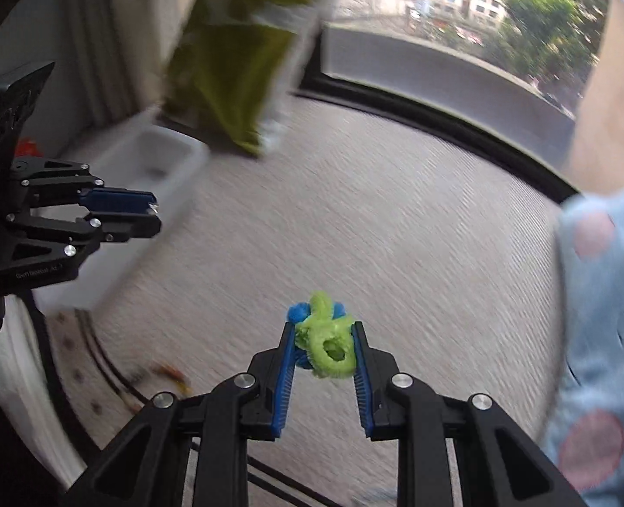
How far is the point at (x=245, y=346) from me, looking through this camera?

9.0 inches.

If I drew a straight line from the point at (x=216, y=320) to the point at (x=425, y=188), how long would it be?

12.1 inches.

What distance is the point at (x=216, y=320) from the camera at?

9.6 inches.

Seen from the camera, which is farther off, the point at (x=433, y=98) or the point at (x=425, y=188)?

The point at (x=433, y=98).

Estimate how far from the lens the point at (x=396, y=41) is.

14.3 inches.

